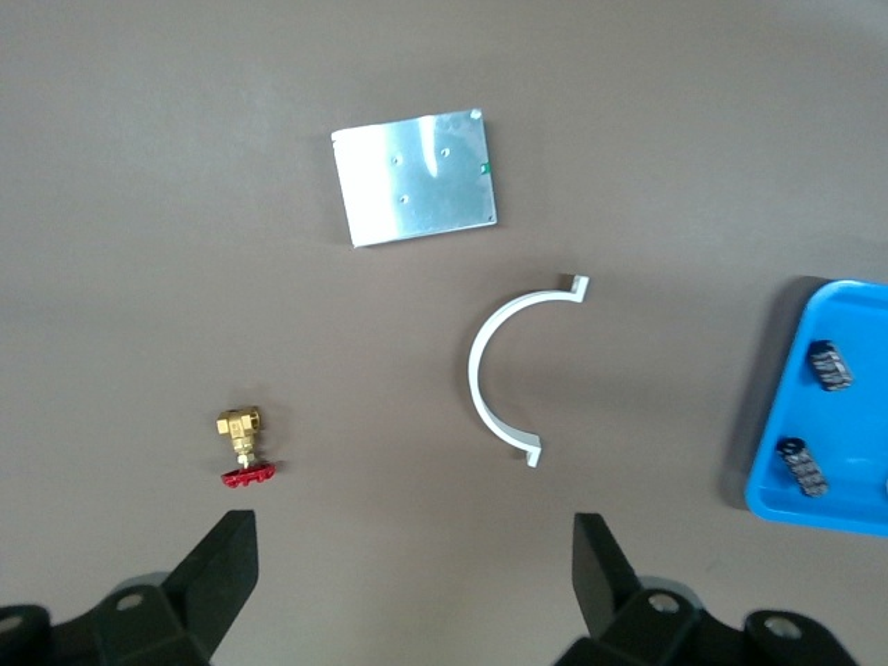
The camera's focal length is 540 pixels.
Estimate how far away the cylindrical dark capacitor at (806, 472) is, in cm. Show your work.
Real size ≈ 7.3 cm
Edges: (786, 438), (820, 495)
Apparent size = √((820 − 786)² + (495 − 438)²) = 66 px
Distance = focal length × real size / apparent size = 540 × 7.3 / 66 = 59.7 cm
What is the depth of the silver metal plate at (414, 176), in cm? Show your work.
Real size ≈ 12.9 cm
Edges: (341, 189), (488, 165)
Apparent size = √((488 − 341)² + (189 − 165)²) = 149 px
Distance = focal length × real size / apparent size = 540 × 12.9 / 149 = 46.8 cm
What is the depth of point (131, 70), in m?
0.471
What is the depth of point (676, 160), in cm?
51.1
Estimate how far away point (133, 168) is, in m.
0.490
